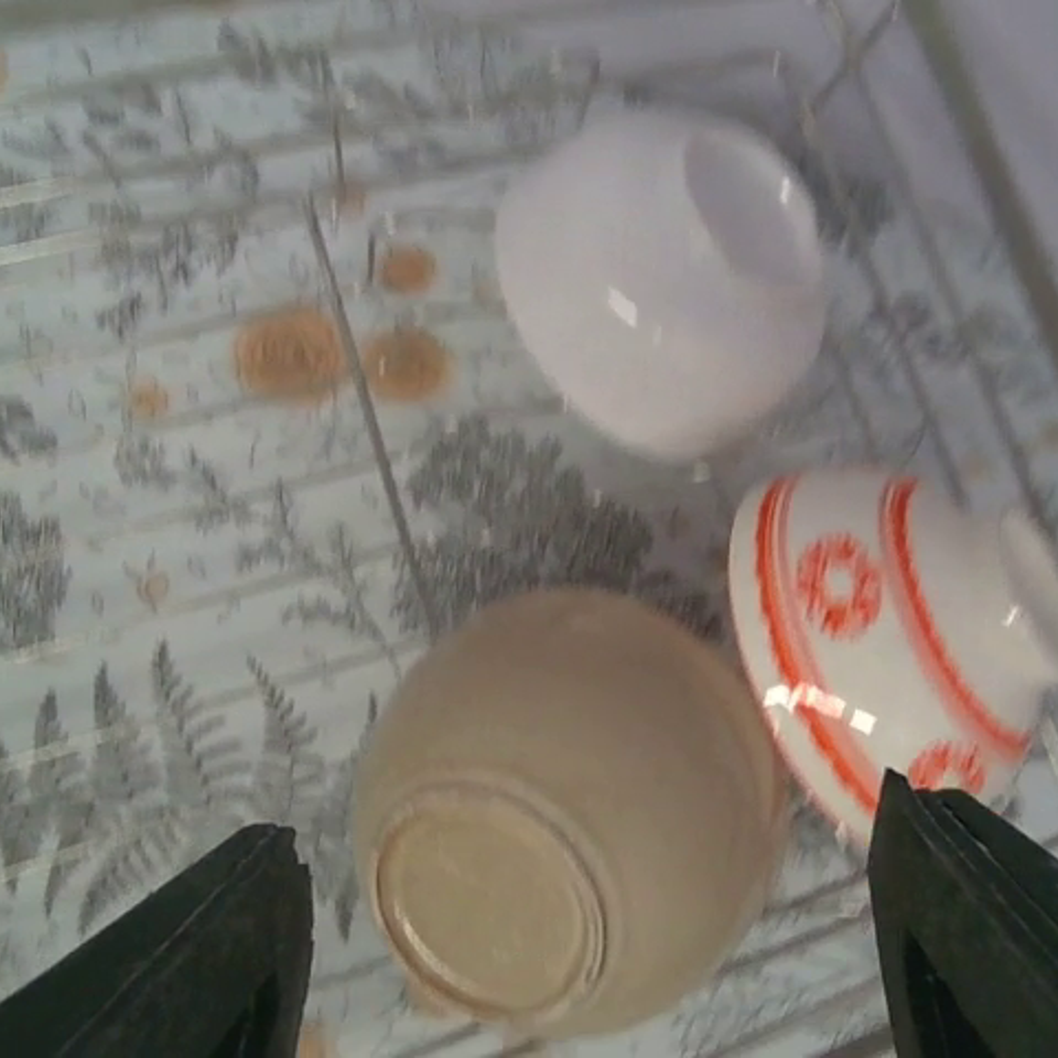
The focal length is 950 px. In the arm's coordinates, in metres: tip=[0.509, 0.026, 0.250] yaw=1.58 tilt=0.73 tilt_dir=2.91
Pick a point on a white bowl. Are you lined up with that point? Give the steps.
White bowl: at (657, 252)
Spot straight below the gripper: (488, 829)
Error right in the picture ≈ 0.043 m
Error up in the picture ≈ 0.148 m
Picture right, in the arm's axes = (cos(yaw), sin(yaw)) = (cos(1.58), sin(1.58)) = (-0.009, 1.000)
Picture up, in the arm's axes = (-sin(yaw), cos(yaw)) = (-1.000, -0.009)
Move = error right × picture right + error up × picture up = 0.043 × (-0.009, 1.000) + 0.148 × (-1.000, -0.009) = (-0.148, 0.042) m
New position = tip + move = (0.509, 0.026) + (-0.148, 0.042) = (0.361, 0.068) m
Distance to move = √((-0.148)² + 0.042²) = 0.154 m
Lined up (within 0.02 m)? 0.154 ≥ 0.02, so no
